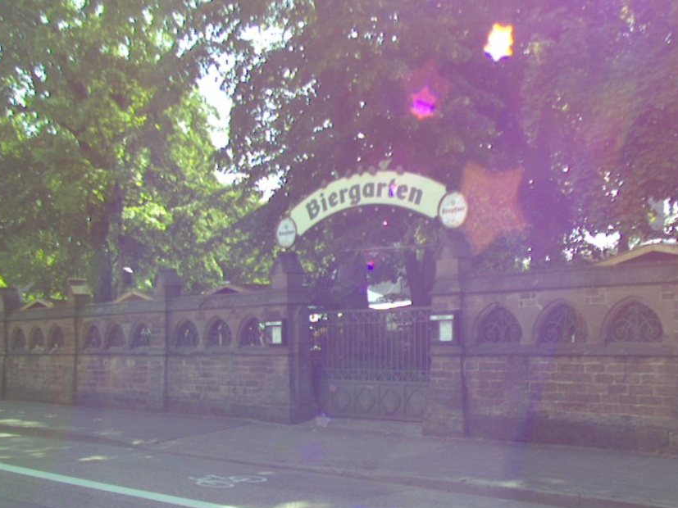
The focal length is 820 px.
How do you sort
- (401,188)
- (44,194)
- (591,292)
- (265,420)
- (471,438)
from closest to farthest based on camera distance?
(591,292), (471,438), (401,188), (265,420), (44,194)

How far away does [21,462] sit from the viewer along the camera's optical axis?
35.5 ft

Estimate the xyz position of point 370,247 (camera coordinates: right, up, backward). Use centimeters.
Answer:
(53, 8, -1414)

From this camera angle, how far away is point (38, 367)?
1971 cm

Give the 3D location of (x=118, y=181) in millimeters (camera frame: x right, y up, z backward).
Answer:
(-5840, 1845, -21952)

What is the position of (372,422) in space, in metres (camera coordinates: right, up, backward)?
(0.56, -2.71, -13.33)

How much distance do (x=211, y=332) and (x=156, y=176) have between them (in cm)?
1372

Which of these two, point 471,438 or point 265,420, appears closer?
point 471,438

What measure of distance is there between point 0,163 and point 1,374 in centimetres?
878

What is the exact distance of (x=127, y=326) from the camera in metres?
17.3

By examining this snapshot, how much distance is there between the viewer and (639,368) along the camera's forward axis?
9901 mm

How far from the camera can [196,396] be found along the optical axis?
613 inches

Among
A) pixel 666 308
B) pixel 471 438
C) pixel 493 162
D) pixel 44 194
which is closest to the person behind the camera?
pixel 666 308

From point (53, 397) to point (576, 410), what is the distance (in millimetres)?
13223

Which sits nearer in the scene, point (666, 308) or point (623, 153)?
point (666, 308)

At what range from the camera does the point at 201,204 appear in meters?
27.5

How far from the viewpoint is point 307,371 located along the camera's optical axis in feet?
45.9

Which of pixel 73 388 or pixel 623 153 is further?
pixel 73 388

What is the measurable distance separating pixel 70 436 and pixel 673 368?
9500mm

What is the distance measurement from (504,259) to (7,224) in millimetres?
18848

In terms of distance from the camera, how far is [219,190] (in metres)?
29.7

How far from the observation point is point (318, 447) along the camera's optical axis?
11382 millimetres

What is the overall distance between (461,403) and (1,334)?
1417 cm
